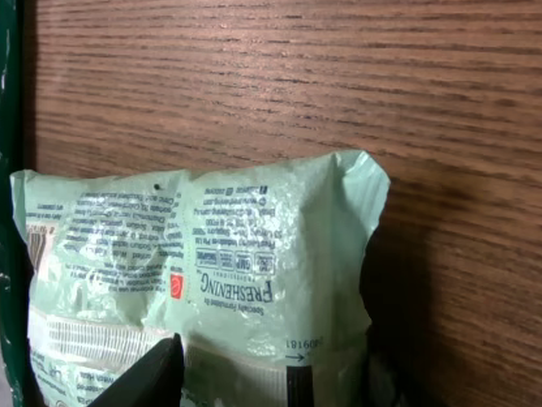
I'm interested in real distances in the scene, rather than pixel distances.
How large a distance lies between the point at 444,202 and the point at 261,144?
48 mm

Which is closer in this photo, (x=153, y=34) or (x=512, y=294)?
(x=512, y=294)

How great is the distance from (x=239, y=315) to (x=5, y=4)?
0.14 metres

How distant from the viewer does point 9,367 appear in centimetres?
17.8

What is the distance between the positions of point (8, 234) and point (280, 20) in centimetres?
14.0

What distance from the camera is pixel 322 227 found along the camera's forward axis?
0.252 feet

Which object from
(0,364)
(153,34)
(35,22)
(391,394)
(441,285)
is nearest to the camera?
(391,394)

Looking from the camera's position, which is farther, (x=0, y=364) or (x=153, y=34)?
(x=0, y=364)

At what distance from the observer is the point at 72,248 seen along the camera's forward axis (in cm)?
11.0

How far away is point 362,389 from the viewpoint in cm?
8.6

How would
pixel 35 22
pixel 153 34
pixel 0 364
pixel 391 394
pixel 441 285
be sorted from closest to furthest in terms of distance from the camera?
pixel 391 394
pixel 441 285
pixel 153 34
pixel 35 22
pixel 0 364

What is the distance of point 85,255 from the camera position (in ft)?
0.35

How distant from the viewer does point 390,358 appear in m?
0.08

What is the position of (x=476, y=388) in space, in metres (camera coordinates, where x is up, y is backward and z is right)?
(-0.040, -0.092, 0.045)

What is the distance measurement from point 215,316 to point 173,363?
0.01 meters

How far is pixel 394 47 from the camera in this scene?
0.09 meters

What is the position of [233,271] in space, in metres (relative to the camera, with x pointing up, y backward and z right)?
(-0.013, -0.083, -0.007)

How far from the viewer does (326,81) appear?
10.0 centimetres

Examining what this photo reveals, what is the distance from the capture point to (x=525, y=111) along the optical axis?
0.263 ft

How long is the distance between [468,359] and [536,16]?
0.07 metres

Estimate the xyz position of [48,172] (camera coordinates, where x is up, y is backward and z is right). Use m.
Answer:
(0.012, -0.162, -0.086)

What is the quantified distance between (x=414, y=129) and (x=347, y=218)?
0.090 ft

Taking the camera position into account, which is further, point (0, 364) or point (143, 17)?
point (0, 364)
